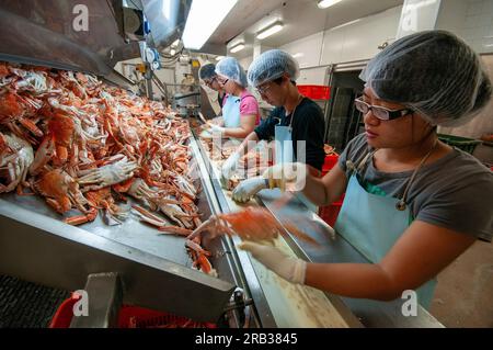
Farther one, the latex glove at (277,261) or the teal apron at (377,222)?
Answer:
teal apron
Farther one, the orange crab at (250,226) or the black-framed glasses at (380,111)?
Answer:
orange crab
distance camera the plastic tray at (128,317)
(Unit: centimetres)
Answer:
67.0
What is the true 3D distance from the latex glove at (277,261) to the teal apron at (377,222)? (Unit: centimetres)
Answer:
38.4
